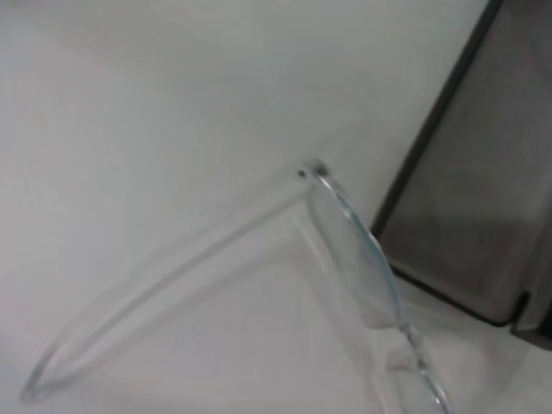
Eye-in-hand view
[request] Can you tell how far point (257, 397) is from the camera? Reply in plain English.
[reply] Looks like 22 cm.
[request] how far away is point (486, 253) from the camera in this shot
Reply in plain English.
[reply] Roughly 22 cm.
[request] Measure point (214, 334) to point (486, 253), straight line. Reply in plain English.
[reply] approx 12 cm
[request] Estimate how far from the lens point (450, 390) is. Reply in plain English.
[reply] The depth is 23 cm.
